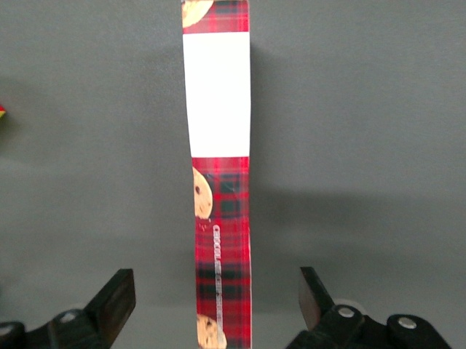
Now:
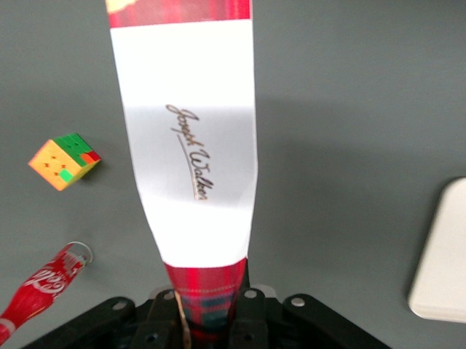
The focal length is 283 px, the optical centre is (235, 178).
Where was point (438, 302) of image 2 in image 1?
out of view
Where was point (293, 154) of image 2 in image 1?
[337, 92]
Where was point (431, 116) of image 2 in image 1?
out of view
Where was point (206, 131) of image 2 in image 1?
moved
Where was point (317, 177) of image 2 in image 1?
[381, 134]
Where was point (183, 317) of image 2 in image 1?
on the gripper
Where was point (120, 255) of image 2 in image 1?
[43, 287]
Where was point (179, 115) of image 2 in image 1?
moved
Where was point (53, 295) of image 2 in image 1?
out of view
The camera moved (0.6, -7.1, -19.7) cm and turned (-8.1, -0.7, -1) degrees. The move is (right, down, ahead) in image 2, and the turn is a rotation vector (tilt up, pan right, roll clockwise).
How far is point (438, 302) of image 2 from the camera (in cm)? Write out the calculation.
In image 1: out of view, so can't triangulate
Depth by eye ≈ 50.0 cm
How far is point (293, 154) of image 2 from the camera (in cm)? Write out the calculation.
In image 1: (337, 92)
Lens distortion: small
With the camera's turn undone = (337, 92) rotated by (8.1, 0.7, 1) degrees = (349, 47)
Parallax in y = 47 - 154 = -107 px
Pixels from centre = 47 - 178 = -131 px
Depth = (focal length · move down - pixels from centre · move ahead) / parallax = (283 · (-7.1) - (-131) · (-19.7)) / (-107) = (-2009.3 - 2580.7) / (-107) = -4590 / (-107) = 42.9 cm
